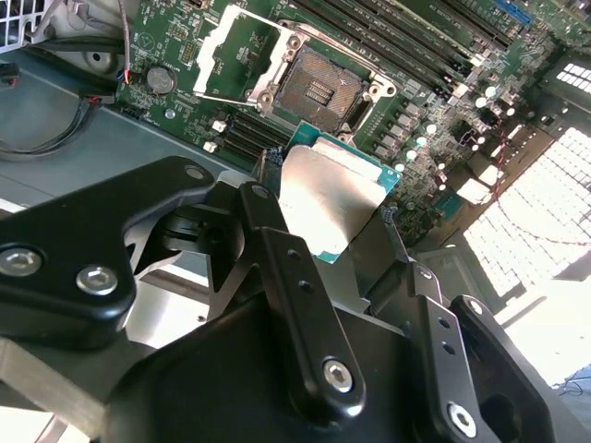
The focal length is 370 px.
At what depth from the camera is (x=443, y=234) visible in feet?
1.093

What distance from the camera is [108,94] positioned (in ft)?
0.934

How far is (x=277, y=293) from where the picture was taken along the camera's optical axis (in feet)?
0.248

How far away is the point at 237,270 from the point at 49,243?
4.5 centimetres

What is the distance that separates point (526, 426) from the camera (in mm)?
82

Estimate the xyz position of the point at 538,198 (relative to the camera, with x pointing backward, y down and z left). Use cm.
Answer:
(-26.3, -1.5, -17.8)

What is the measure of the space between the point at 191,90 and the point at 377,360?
26.7 cm

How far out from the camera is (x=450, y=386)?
0.240ft

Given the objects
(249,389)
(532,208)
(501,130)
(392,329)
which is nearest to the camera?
(249,389)

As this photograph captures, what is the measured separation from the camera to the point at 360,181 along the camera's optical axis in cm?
14.6

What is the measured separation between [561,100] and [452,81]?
0.270ft

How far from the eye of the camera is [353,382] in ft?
0.208

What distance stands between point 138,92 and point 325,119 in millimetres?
152

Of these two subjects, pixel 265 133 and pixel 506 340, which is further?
pixel 265 133

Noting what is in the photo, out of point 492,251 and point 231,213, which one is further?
point 492,251

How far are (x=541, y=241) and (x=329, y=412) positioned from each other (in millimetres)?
247

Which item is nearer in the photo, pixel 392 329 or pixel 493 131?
pixel 392 329

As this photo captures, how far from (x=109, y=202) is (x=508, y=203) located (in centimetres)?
29.3

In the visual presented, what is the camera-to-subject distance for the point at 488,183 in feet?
0.973

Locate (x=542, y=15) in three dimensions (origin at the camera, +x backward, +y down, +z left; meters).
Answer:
(-0.218, -0.123, -0.149)

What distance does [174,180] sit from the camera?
9.9 cm

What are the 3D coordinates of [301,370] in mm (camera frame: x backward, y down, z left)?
(-61, 25, -1)

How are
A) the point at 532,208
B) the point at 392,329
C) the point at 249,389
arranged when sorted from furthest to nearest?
the point at 532,208, the point at 392,329, the point at 249,389
